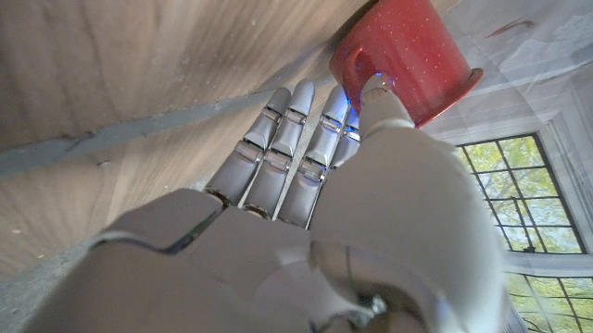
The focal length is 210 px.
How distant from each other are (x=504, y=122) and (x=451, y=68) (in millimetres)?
436

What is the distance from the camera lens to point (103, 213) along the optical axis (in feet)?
0.597

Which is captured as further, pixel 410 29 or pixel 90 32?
pixel 410 29

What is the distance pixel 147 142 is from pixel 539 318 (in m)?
0.947

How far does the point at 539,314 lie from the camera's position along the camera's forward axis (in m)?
0.557

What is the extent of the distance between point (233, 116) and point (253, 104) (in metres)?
0.019

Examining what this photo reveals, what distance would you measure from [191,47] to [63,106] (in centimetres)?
4.3

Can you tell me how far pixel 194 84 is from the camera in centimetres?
9.7

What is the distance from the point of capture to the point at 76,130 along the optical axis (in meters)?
0.077

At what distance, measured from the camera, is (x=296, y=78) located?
7.14 inches

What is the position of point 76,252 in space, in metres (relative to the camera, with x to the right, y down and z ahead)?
(-0.240, 0.078, 0.221)

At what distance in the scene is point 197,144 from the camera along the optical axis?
0.579 feet

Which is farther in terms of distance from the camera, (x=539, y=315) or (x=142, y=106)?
(x=539, y=315)

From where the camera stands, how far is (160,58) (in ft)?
0.235

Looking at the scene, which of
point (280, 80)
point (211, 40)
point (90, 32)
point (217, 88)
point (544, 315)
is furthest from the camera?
point (544, 315)

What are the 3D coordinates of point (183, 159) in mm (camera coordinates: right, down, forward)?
(-107, -12, 190)

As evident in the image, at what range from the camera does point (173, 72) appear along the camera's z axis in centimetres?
8.1

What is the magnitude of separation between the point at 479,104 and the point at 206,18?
53.5cm

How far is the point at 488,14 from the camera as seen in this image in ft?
1.197

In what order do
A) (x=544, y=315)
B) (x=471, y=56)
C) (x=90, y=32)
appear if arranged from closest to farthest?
(x=90, y=32), (x=471, y=56), (x=544, y=315)

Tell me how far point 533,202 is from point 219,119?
0.639 metres

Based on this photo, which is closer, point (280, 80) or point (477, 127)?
point (280, 80)

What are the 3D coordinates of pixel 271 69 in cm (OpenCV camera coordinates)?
(-1.9, -6.2, 13.4)
